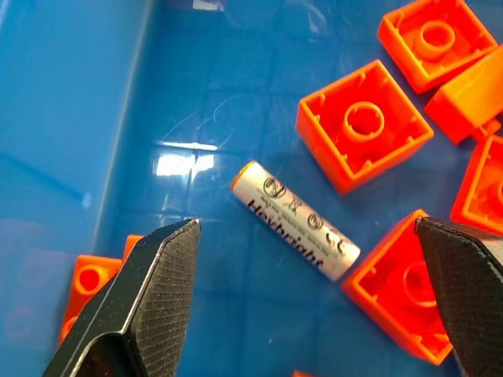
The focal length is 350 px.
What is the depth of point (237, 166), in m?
0.143
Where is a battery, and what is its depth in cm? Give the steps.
Location: (324, 247)
Opposite edges: (238, 174), (348, 267)
Size in pixels = √((348 - 238)² + (267 - 174)²) = 144 px
Actual size ≈ 5.1 cm
Depth = focal length · actual size / size in pixels = 350 · 5.1 / 144 = 12.4 cm
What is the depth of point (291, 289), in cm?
12.9
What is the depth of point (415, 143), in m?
0.119
